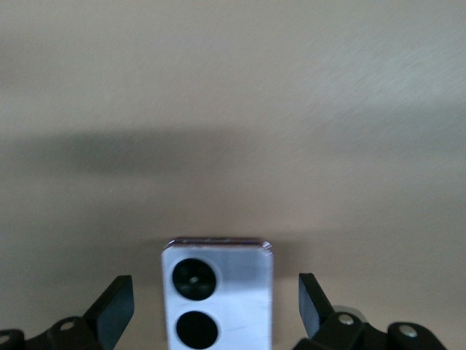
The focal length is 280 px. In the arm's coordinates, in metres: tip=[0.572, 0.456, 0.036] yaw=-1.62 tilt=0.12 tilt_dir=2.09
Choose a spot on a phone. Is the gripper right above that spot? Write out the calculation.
Phone: at (217, 295)
Spot straight below the gripper: (221, 260)
Gap right in the picture ~ -0.003 m
Gap up in the picture ~ -0.026 m
Picture right, in the arm's axes = (cos(yaw), sin(yaw)) = (cos(-1.62), sin(-1.62)) = (-0.049, -0.999)
Picture up, in the arm's axes = (-sin(yaw), cos(yaw)) = (0.999, -0.049)
Move = gap right * picture right + gap up * picture up = -0.003 * (-0.049, -0.999) + (-0.026) * (0.999, -0.049) = (-0.026, 0.004) m
Target = tip + move = (0.572, 0.456) + (-0.026, 0.004) = (0.546, 0.460) m
Length of the move = sqrt((-0.026)**2 + 0.004**2) = 0.026 m
Lined up (within 0.02 m)? 0.026 >= 0.02, so no
